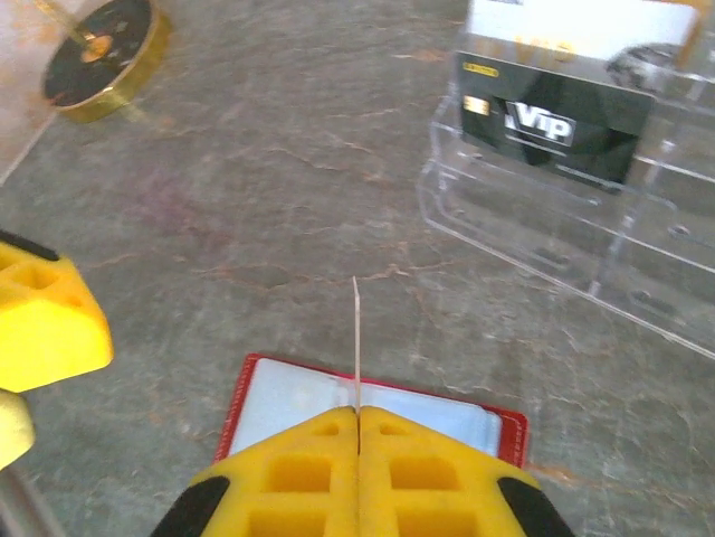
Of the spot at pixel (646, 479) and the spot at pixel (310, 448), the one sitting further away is the spot at pixel (646, 479).
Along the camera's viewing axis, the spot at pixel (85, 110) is 17 inches out.
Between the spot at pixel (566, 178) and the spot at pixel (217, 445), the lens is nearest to the spot at pixel (566, 178).
